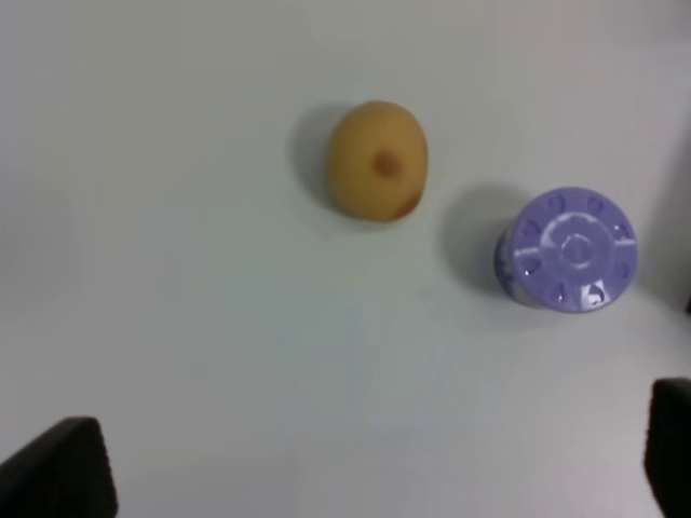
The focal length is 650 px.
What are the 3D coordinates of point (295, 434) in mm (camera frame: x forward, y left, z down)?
(391, 29, 107)

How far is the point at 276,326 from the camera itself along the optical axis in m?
0.41

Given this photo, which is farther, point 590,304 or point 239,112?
point 239,112

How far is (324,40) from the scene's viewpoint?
45.4 centimetres

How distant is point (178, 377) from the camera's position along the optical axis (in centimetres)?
39.5

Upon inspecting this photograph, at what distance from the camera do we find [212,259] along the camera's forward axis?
413mm

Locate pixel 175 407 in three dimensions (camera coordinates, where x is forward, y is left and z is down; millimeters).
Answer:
(391, 100, 90)

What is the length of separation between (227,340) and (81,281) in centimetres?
9.6

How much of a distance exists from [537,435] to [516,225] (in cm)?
13.2

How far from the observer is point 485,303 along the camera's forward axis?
1.377ft

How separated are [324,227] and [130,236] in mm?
122

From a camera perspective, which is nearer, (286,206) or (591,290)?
(591,290)

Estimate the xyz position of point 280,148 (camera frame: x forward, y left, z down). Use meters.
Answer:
(0.435, 0.042, -0.071)

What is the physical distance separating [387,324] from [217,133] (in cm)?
16.7

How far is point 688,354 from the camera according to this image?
42.7 cm

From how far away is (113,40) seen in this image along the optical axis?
0.45 metres

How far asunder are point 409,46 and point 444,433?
259 millimetres

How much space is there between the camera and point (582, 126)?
45.3 centimetres

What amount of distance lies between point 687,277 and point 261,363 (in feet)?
0.94

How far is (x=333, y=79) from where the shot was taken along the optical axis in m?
0.45
